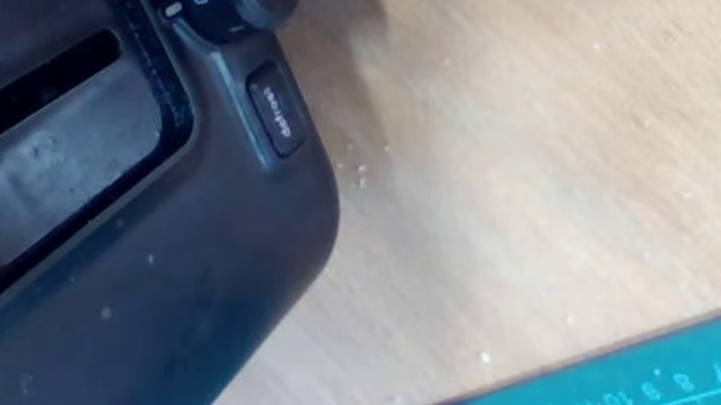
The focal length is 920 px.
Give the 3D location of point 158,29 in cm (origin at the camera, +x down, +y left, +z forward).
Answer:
(-4.9, 5.7, 25.7)

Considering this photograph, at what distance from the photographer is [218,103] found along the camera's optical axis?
27.6cm

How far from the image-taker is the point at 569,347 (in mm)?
361

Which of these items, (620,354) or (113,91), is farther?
(620,354)

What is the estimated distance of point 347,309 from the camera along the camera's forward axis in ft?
1.362

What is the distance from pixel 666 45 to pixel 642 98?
2.0cm

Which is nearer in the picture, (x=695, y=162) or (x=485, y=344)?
(x=695, y=162)

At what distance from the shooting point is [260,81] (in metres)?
0.290

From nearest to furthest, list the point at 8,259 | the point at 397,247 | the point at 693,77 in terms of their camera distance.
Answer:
the point at 8,259, the point at 693,77, the point at 397,247

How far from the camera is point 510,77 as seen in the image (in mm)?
309

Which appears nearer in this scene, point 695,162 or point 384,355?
point 695,162

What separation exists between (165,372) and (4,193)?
0.068 meters

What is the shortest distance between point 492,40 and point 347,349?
18.2cm

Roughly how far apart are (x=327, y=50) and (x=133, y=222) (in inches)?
4.85

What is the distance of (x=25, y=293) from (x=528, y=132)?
174 mm

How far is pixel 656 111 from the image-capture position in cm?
28.9

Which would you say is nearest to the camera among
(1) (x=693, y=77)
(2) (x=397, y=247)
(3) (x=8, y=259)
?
(3) (x=8, y=259)

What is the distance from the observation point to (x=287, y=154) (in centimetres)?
30.1

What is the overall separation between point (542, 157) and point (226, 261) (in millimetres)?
117

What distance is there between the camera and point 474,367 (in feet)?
1.293

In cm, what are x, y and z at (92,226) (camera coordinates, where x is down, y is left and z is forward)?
(0.6, 6.7, 23.4)

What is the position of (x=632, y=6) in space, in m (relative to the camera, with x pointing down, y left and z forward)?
(-0.059, -0.082, 0.274)

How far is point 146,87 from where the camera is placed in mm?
257
